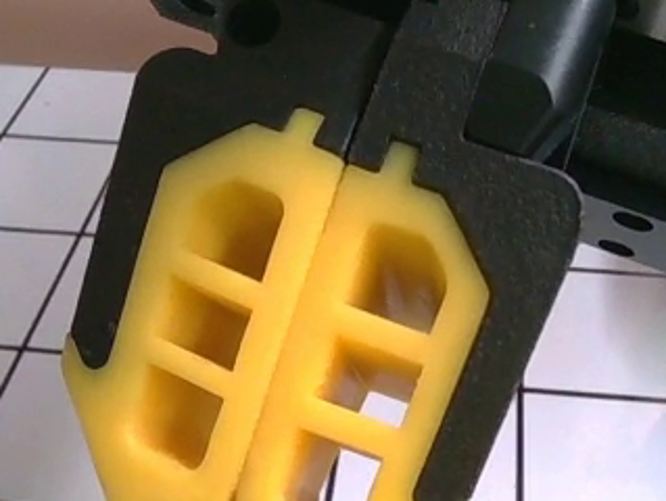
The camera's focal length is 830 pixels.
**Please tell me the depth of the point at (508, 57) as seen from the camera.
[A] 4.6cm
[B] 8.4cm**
B

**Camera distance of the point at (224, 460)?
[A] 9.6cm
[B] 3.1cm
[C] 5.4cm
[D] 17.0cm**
A

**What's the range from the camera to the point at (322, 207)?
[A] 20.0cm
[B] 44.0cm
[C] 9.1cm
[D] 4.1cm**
C

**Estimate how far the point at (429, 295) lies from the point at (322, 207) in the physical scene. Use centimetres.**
1.7cm

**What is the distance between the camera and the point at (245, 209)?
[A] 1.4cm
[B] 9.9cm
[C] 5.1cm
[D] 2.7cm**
B

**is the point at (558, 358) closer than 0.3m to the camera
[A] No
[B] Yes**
A

